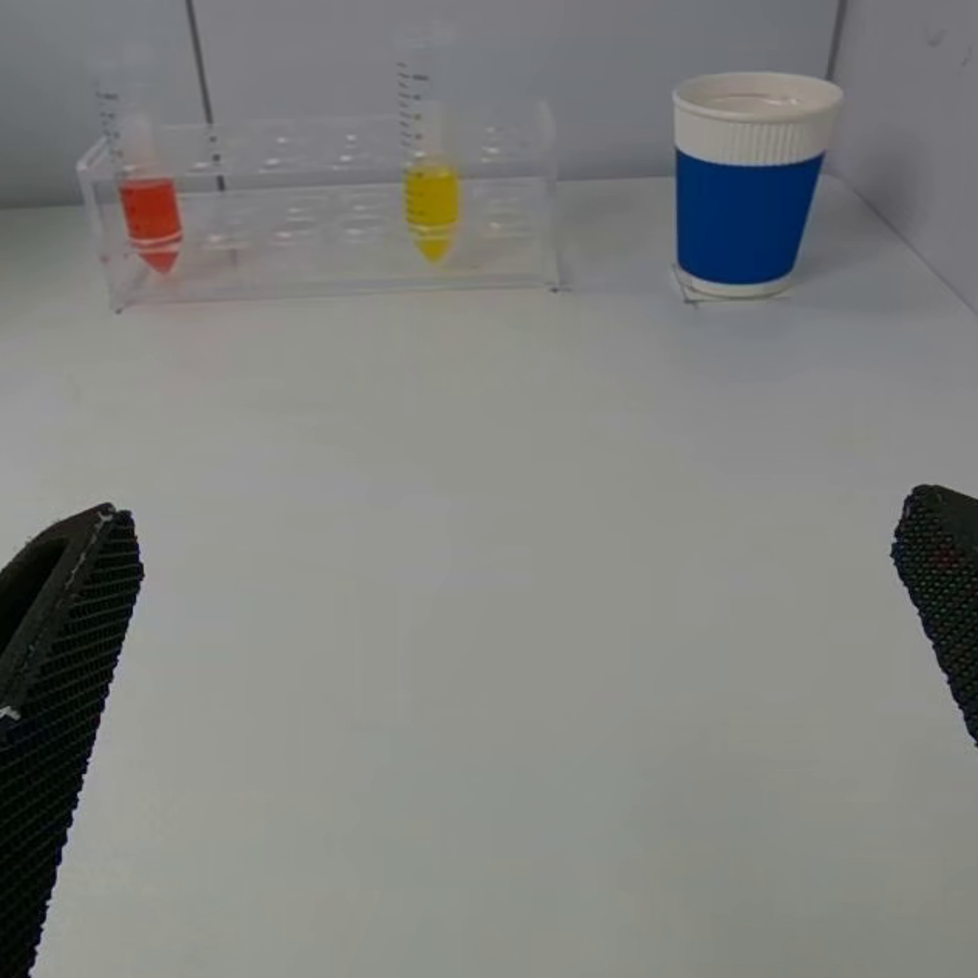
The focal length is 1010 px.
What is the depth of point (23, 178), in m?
0.666
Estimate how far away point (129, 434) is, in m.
0.426
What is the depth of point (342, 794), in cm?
27.0
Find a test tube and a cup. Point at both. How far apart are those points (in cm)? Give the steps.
Test tube: pixel (428, 206), depth ≈ 50.4 cm
Cup: pixel (751, 118), depth ≈ 43.9 cm
Difference in the image plane ≈ 14.3 cm
Depth difference = 50.4 - 43.9 = 6.5 cm
Distance = √(difference in the image plane² + depth difference²) = √(14.3² + 6.5²) = 15.7 cm
